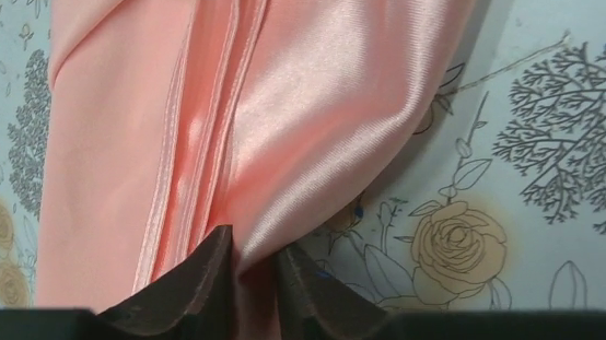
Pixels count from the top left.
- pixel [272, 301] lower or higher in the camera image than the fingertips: lower
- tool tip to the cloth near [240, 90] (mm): 51
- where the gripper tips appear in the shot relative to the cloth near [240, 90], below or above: below
